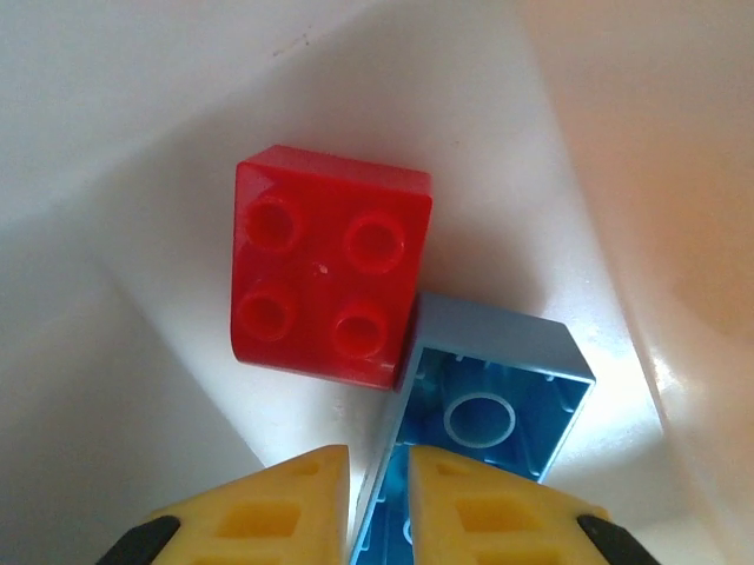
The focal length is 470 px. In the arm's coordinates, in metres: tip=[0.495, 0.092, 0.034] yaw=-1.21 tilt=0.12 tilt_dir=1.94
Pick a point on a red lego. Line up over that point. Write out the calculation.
Red lego: pixel (324, 271)
Where the gripper would land: (380, 462)
Gap right in the picture ≈ -0.010 m
Gap up in the picture ≈ 0.040 m
Picture right, in the arm's axes = (cos(yaw), sin(yaw)) = (cos(-1.21), sin(-1.21)) = (0.353, -0.936)
Picture up, in the arm's axes = (-sin(yaw), cos(yaw)) = (0.936, 0.353)
Move = gap right × picture right + gap up × picture up = -0.010 × (0.353, -0.936) + 0.040 × (0.936, 0.353) = (0.034, 0.023) m
New position = tip + move = (0.495, 0.092) + (0.034, 0.023) = (0.529, 0.115) m
Distance to move = √(0.034² + 0.023²) = 0.041 m
Lined up to begin with (within 0.02 m)? 0.041 ≥ 0.02, so no
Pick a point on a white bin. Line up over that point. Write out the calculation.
White bin: pixel (118, 141)
Where the gripper would land: (380, 462)
Gap right in the picture ≈ -0.055 m
Gap up in the picture ≈ 0.058 m
Picture right, in the arm's axes = (cos(yaw), sin(yaw)) = (cos(-1.21), sin(-1.21)) = (0.353, -0.936)
Picture up, in the arm's axes = (-sin(yaw), cos(yaw)) = (0.936, 0.353)
Move = gap right × picture right + gap up × picture up = -0.055 × (0.353, -0.936) + 0.058 × (0.936, 0.353) = (0.035, 0.072) m
New position = tip + move = (0.495, 0.092) + (0.035, 0.072) = (0.530, 0.164) m
Distance to move = √(0.035² + 0.072²) = 0.080 m
Lined up to begin with (within 0.02 m)? 0.080 ≥ 0.02, so no
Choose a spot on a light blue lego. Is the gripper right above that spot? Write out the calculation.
Light blue lego: pixel (495, 389)
Where the gripper would land: (380, 462)
Gap right in the picture ≈ 0.022 m
Gap up in the picture ≈ 0.018 m
Picture right, in the arm's axes = (cos(yaw), sin(yaw)) = (cos(-1.21), sin(-1.21)) = (0.353, -0.936)
Picture up, in the arm's axes = (-sin(yaw), cos(yaw)) = (0.936, 0.353)
Move = gap right × picture right + gap up × picture up = 0.022 × (0.353, -0.936) + 0.018 × (0.936, 0.353) = (0.025, -0.014) m
New position = tip + move = (0.495, 0.092) + (0.025, -0.014) = (0.520, 0.078) m
Distance to move = √(0.025² + (-0.014)²) = 0.029 m
Lined up (within 0.02 m)? 0.029 ≥ 0.02, so no
